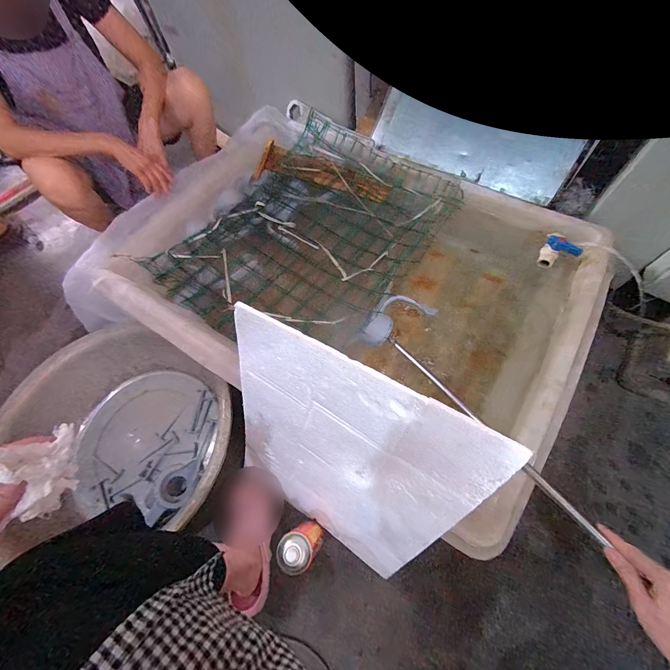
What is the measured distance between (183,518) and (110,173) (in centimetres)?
88.3

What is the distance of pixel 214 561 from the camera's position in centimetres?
43.6

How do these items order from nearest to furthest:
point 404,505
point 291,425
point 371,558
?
point 404,505, point 291,425, point 371,558

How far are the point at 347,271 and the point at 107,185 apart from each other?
69.2 cm

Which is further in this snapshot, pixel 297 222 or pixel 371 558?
pixel 297 222

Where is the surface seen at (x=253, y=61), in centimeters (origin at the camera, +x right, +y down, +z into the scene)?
(-26.1, -87.6, 97.1)

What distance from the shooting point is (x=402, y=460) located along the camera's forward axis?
0.431 metres

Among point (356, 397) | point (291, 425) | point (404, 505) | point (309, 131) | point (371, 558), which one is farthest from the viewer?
point (309, 131)

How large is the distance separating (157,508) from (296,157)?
98.0cm

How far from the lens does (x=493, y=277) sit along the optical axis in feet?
2.839

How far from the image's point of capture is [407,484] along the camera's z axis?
0.452m

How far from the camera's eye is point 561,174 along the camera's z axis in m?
0.754

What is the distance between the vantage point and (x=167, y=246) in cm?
83.7

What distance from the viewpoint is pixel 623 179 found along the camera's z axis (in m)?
0.708

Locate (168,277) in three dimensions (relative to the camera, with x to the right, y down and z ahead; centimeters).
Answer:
(-43.5, -15.0, 79.3)

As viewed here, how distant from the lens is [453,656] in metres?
0.609

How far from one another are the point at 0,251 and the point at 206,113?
38.25 inches

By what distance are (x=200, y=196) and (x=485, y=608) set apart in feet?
3.966

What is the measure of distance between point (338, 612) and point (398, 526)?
30.5 cm

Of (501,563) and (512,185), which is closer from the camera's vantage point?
(501,563)

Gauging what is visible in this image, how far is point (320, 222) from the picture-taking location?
0.878 meters

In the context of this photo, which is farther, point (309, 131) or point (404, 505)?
point (309, 131)

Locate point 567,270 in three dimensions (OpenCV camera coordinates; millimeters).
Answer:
(574, -159, 748)
